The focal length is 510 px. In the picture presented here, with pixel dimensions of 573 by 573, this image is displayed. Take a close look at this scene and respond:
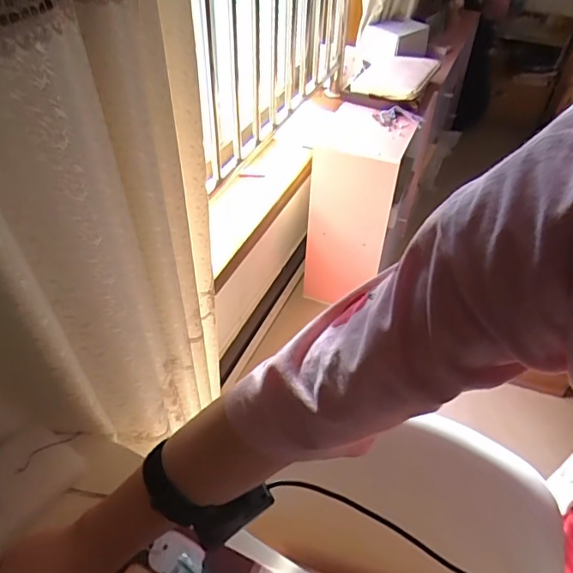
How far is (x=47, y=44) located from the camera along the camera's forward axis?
0.34 m

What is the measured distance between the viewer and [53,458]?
520 millimetres

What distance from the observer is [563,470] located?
56.7 cm

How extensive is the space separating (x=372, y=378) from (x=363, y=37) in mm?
1711

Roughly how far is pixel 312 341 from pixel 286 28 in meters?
1.36

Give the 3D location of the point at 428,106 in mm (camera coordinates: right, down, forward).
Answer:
(430, -544, 1554)

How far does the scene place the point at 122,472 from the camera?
54.9 cm

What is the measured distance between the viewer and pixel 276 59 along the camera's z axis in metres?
1.50

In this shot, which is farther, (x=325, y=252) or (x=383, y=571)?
(x=325, y=252)

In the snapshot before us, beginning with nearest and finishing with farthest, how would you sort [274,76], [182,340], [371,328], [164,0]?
[371,328]
[164,0]
[182,340]
[274,76]

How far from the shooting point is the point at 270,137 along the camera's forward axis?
1538mm

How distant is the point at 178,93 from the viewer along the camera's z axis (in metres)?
0.58

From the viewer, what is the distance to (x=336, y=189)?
4.857 feet

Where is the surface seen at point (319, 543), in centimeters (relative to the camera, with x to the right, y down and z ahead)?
(4.0, 30.8, 61.6)

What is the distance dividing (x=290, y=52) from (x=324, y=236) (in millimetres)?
575

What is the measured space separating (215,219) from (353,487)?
108.8 centimetres

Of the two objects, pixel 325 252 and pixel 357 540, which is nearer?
pixel 357 540

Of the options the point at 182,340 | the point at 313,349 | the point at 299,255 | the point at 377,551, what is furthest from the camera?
the point at 299,255

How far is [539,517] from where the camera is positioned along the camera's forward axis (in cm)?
49.4

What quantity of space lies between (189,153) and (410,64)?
1.28 metres

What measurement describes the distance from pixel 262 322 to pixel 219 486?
133.0 centimetres

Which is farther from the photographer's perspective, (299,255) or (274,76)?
(299,255)

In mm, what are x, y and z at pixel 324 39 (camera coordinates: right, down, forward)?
(128, -830, 1728)
